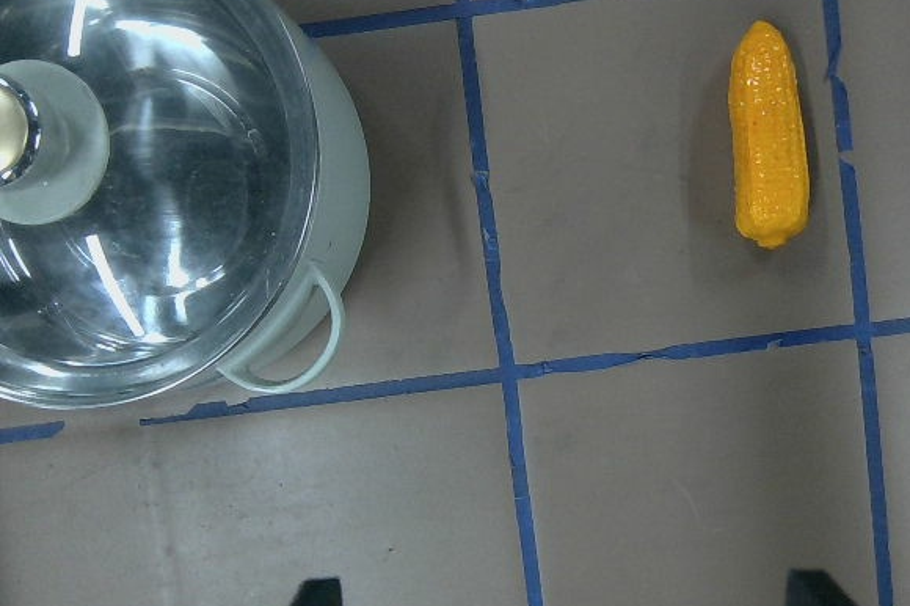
### Does moving the pot at (159, 189) to the image centre require decreasing its x-coordinate?
No.

### Which of right or left would make the claim 'the corn isn't on the gripper's ___' a lie, judging by the camera view?
Right.

### If the wrist camera were remounted upside down, on which side of the gripper would the corn show up in its photos, left or right?
Left.

### With the least rotation, the arm should get the pot at (159, 189) off the edge of the image. Should the camera yaw right or left?
Right.

